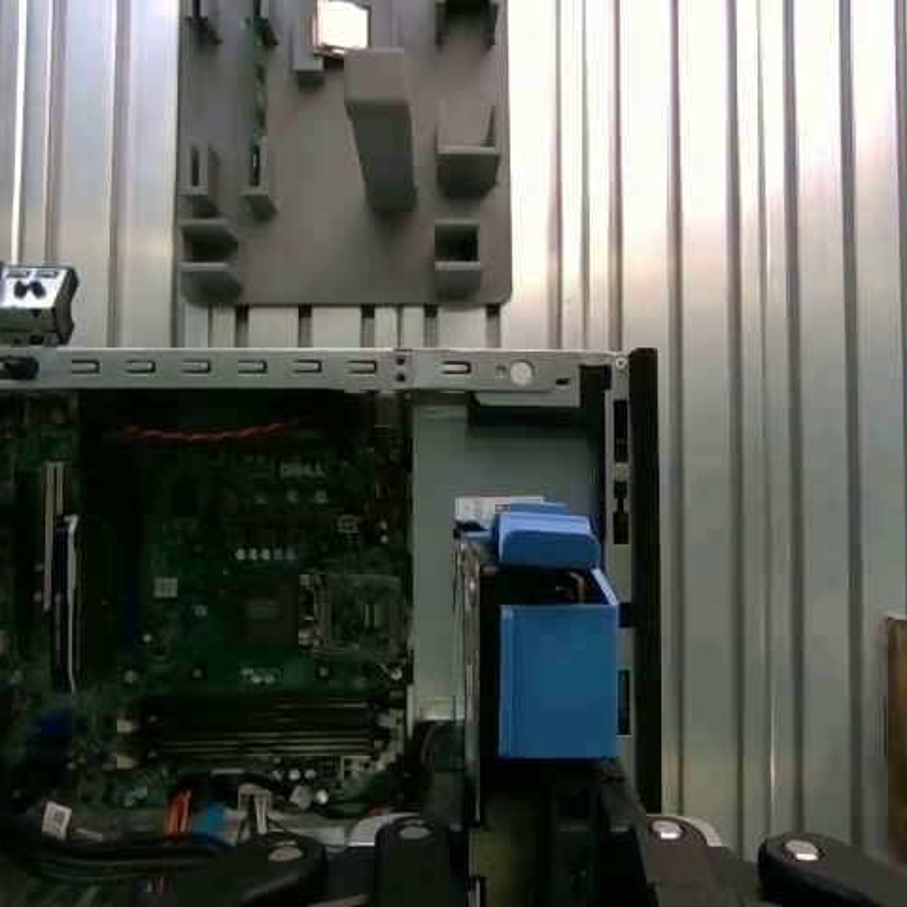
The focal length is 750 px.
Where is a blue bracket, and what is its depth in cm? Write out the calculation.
Position in the image: (558, 647)
Endpoints: (499, 633), (616, 631)
Span in pixels = √((616 − 499)² + (633 − 631)²) = 117 px
Physical span ≈ 2.0 cm
Depth = focal length × physical span ÷ span in pixels = 750 × 2.0 ÷ 117 = 12.8 cm
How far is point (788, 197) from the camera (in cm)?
49.3
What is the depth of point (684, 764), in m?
0.476
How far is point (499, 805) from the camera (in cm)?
12.8
